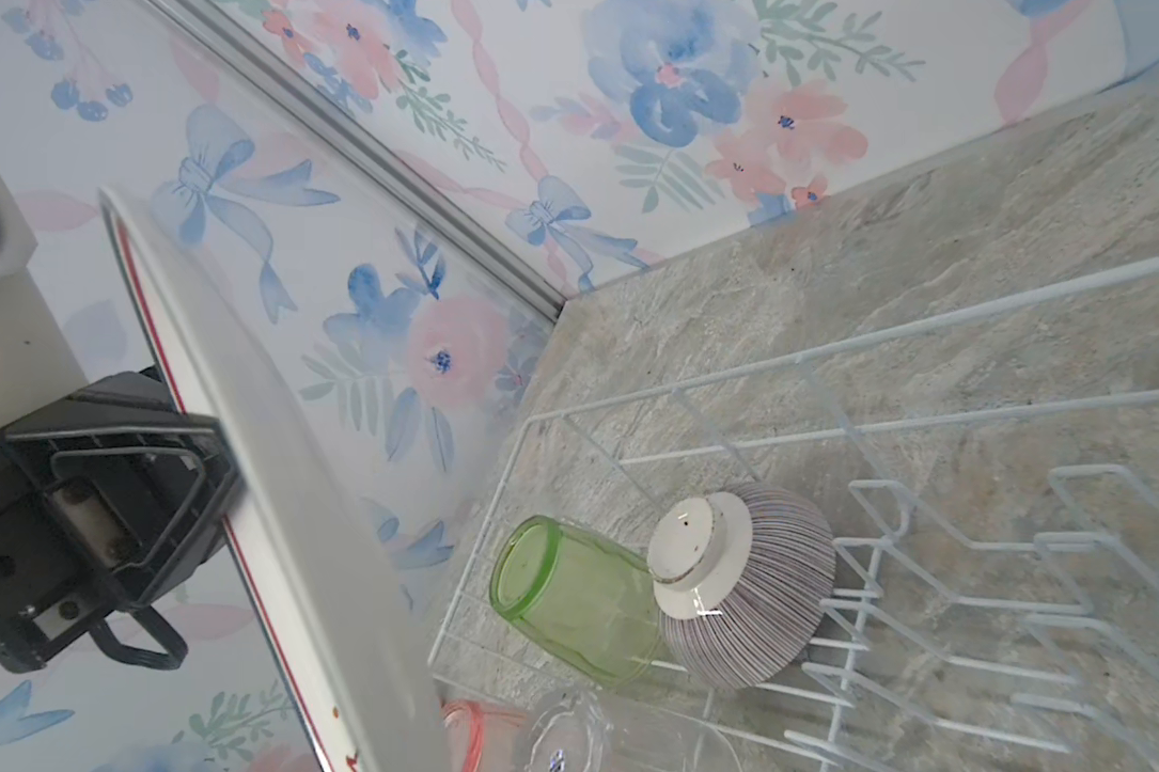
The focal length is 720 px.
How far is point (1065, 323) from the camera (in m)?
0.364
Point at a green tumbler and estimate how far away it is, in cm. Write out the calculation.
Pixel: (569, 585)
Opposite edges: (551, 652), (616, 545)
Apparent size = sqrt((616 - 551)**2 + (652 - 545)**2) = 125 px
True size ~ 7.1 cm
Depth = focal length * true size / apparent size = 720 * 7.1 / 125 = 40.9 cm
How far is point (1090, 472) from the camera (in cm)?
31.5
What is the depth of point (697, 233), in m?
0.718
